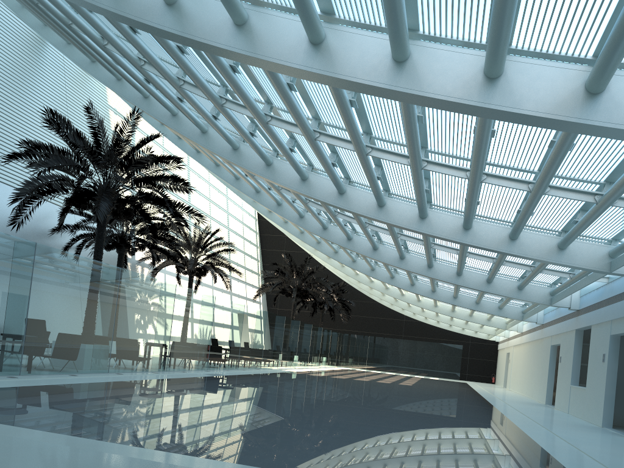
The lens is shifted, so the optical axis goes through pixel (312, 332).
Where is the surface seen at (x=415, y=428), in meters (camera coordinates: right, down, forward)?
(1.81, 1.66, 9.29)

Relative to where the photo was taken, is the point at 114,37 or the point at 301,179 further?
the point at 301,179

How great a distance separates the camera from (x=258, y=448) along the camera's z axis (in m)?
5.99

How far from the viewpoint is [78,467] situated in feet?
13.9

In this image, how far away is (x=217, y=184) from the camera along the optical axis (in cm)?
3747

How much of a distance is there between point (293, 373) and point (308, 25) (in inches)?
750

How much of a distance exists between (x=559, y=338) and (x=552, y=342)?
128 centimetres

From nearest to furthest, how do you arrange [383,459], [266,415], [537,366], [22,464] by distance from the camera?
1. [22,464]
2. [383,459]
3. [266,415]
4. [537,366]

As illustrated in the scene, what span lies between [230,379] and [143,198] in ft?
19.0

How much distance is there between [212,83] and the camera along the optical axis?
967 cm

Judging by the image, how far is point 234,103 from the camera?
31.3ft

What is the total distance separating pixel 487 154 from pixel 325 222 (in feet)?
32.9

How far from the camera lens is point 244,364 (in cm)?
2205

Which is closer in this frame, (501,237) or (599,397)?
(501,237)

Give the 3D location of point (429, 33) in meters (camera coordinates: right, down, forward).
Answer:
(1.23, -3.12, 5.53)

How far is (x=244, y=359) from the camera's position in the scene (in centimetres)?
2200

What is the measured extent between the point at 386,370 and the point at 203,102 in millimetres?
31436

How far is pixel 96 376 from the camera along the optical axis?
476 inches

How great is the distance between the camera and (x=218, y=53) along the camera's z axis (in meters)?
6.26

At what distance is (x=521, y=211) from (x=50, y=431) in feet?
26.3

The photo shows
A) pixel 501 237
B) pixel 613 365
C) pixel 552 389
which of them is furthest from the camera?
pixel 552 389

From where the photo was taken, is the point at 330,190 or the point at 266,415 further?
the point at 330,190

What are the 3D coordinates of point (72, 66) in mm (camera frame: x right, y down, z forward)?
(-10317, -11506, 22917)
